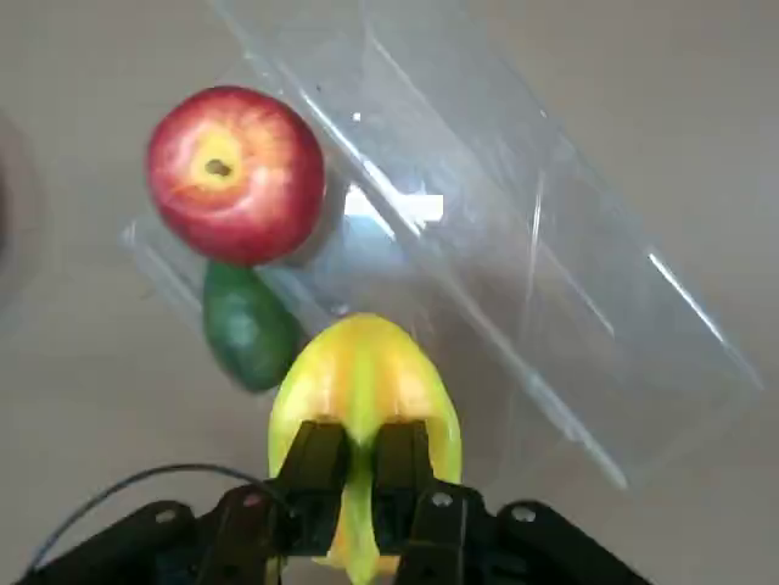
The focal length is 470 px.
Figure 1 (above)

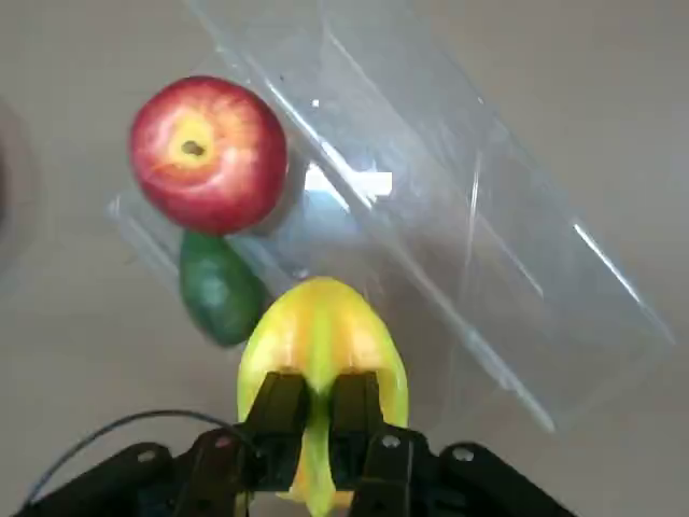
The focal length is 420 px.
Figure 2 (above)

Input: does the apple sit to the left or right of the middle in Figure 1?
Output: Left
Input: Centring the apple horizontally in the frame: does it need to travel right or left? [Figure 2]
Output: Right
